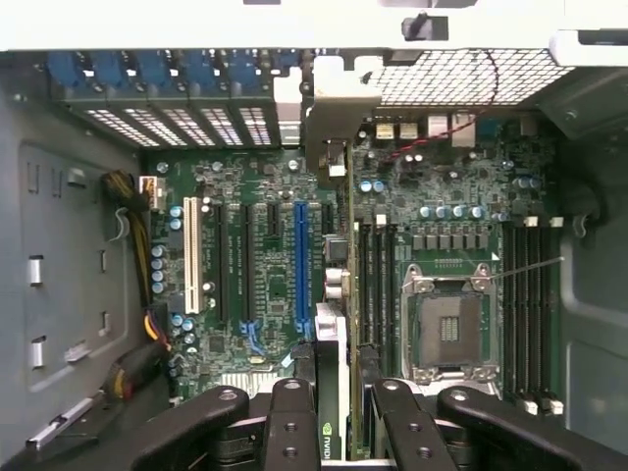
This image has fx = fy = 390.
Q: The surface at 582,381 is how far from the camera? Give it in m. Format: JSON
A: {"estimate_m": 0.288}
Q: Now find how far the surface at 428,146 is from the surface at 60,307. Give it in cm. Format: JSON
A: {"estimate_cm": 26.5}
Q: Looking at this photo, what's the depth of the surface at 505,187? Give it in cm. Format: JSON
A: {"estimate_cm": 30.6}
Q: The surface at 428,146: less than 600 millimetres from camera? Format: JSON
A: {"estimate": true}
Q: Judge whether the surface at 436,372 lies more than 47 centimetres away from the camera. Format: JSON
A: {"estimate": false}
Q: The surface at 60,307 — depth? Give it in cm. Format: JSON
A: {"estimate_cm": 19.5}
